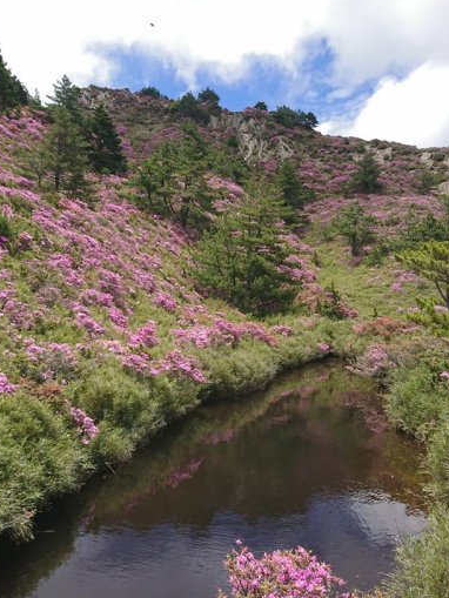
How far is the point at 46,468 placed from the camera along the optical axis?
10.7 metres

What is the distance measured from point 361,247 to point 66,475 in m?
42.8

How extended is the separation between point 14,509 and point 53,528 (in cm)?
186

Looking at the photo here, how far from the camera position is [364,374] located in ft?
80.3

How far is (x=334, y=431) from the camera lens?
18.3 m

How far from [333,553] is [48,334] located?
472 inches

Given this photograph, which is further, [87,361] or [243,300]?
[243,300]

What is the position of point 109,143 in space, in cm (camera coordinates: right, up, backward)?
(-1193, 1611, -4537)

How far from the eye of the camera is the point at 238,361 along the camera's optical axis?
71.6ft

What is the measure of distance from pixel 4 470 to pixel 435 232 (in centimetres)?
4419

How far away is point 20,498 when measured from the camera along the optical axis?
9.49 meters

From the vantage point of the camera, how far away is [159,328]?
22.3m

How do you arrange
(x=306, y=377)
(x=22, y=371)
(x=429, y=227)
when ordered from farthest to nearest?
1. (x=429, y=227)
2. (x=306, y=377)
3. (x=22, y=371)

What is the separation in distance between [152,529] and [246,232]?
27461 millimetres

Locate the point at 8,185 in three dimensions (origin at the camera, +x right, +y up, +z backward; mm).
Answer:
(-13503, 7130, -27020)

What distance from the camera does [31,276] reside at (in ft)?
62.8

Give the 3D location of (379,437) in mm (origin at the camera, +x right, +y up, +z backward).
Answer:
(6113, -5499, -17327)

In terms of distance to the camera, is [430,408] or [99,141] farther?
[99,141]

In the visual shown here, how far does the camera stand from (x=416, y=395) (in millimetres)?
17127

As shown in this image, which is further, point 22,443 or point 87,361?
point 87,361

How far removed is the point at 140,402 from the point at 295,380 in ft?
43.5

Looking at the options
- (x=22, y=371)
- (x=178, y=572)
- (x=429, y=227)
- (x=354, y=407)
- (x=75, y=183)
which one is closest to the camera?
(x=178, y=572)

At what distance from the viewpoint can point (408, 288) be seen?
37934 mm
